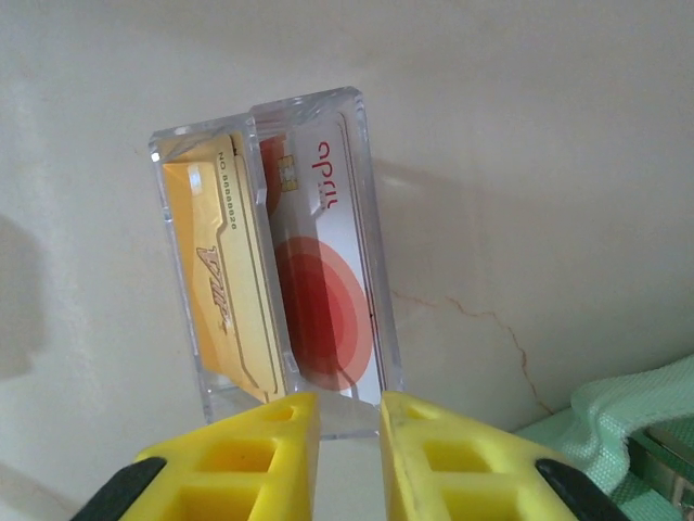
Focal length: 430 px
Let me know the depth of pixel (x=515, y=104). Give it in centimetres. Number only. 17.9
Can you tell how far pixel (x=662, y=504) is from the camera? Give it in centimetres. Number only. 13.1
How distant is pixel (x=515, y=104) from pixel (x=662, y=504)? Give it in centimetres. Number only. 15.2
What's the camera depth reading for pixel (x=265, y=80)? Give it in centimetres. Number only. 17.4
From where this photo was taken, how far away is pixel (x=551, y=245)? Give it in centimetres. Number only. 18.7
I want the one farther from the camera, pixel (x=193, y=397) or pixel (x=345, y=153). pixel (x=193, y=397)
